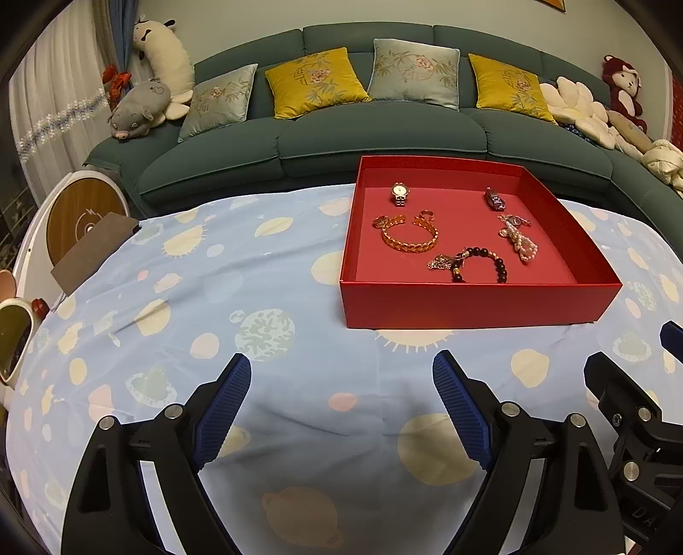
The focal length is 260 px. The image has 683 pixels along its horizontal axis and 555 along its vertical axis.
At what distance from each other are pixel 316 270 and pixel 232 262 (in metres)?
0.09

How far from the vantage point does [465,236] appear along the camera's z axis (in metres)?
0.26

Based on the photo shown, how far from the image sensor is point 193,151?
82.8cm

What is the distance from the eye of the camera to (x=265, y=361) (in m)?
0.18

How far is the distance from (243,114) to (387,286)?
124.5 cm

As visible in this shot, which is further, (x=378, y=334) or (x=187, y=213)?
(x=187, y=213)

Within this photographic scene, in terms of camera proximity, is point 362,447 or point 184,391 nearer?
point 362,447

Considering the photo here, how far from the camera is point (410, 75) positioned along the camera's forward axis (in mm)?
848

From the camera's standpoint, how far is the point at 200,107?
95.1 centimetres

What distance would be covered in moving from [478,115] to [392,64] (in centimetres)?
45.6

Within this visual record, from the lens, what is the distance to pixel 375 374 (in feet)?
0.55

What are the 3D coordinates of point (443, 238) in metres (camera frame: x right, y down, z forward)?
(0.105, -0.051, 0.259)

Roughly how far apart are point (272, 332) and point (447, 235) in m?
0.20

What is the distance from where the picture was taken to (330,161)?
0.78 meters

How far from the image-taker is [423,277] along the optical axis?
0.22 meters

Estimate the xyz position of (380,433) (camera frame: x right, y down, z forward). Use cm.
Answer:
(2.2, 8.7, 13.9)

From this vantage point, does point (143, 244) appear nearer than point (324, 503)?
No

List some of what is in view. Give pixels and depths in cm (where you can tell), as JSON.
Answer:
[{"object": "planet-print cloth", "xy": [213, 299], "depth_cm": 23.3}, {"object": "dark watch", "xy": [494, 199], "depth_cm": 28.5}, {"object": "green sofa", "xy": [341, 137], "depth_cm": 74.0}, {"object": "red tray", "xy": [478, 305], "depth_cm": 16.0}, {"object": "tangled gold charm", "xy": [442, 261], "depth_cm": 22.7}, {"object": "gold chain bracelet", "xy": [410, 239]}]
